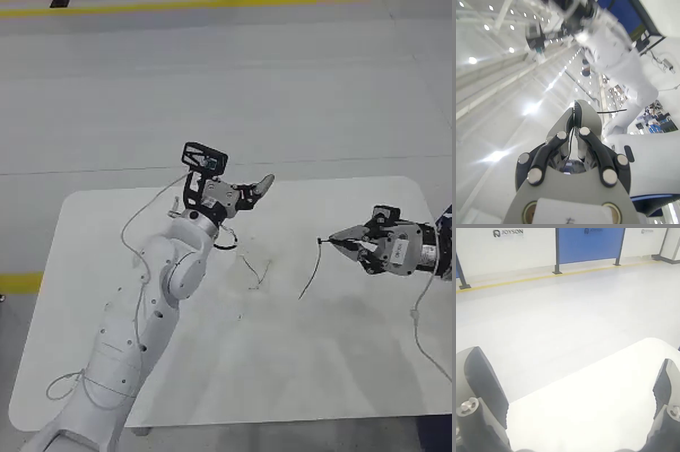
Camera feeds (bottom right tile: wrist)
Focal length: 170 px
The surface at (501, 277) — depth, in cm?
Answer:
Close to 278.4 centimeters.
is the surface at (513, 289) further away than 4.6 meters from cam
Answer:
No
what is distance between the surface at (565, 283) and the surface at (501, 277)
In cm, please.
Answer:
Just about 100.0 centimeters.
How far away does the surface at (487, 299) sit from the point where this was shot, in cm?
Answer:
Approximately 227.7 centimeters.
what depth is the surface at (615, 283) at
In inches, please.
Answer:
Looks like 114.4 inches.
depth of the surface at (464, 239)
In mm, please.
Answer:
That's 2257 millimeters.
